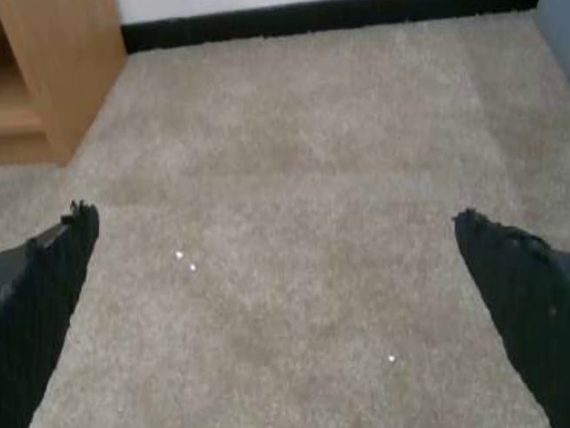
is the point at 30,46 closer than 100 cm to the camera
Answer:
yes
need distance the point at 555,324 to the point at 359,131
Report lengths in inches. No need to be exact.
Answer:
about 23 in
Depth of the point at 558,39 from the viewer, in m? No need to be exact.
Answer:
about 0.73 m
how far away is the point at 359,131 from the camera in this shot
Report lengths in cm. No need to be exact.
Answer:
about 68 cm
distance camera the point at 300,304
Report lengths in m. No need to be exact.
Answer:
about 0.49 m
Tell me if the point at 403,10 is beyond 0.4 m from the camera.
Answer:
yes
